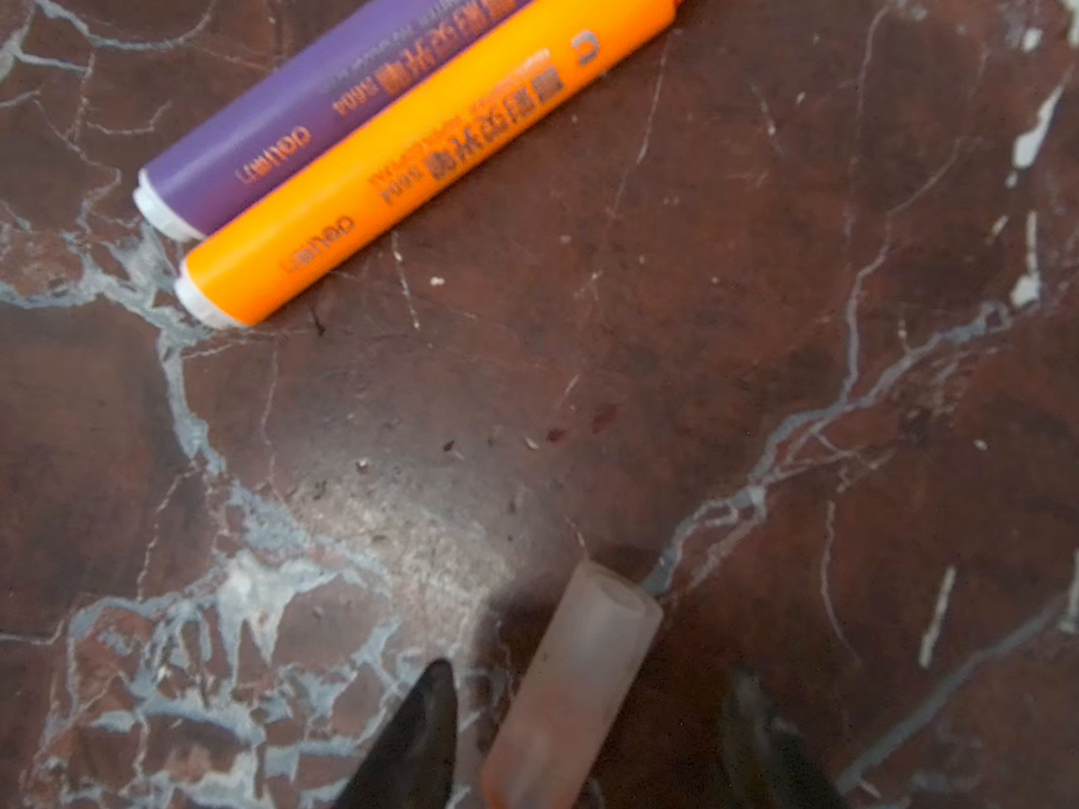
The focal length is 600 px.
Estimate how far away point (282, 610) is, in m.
0.111
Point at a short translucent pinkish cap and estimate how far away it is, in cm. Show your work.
Position in the image: (576, 658)
Edge pixels: (520, 684), (611, 727)
Apparent size = sqrt((611 - 520)**2 + (727 - 684)**2) = 101 px
Real size ~ 1.6 cm
Distance = focal length * real size / apparent size = 600 * 1.6 / 101 = 9.5 cm
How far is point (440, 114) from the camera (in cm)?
10.0
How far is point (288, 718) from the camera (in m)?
0.110
